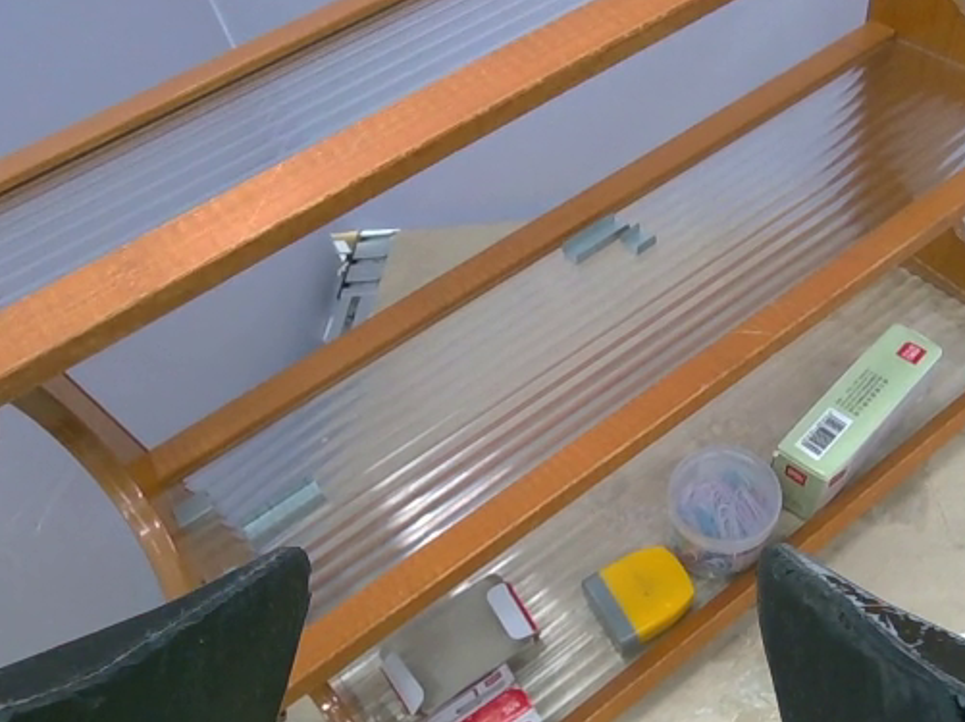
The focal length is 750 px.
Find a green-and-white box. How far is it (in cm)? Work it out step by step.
Position in the image: (838, 430)
Endpoints: (824, 395), (876, 438)
Size in pixels = √((876 − 824)² + (438 − 395)²) = 67 px
Physical size ≈ 3.6 cm
Depth = focal length × physical size ÷ size in pixels = 750 × 3.6 ÷ 67 = 40.3 cm
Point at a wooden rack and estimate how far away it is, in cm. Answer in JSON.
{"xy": [933, 106], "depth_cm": 40.4}
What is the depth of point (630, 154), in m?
0.612
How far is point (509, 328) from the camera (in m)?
0.354
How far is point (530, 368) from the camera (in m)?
0.339
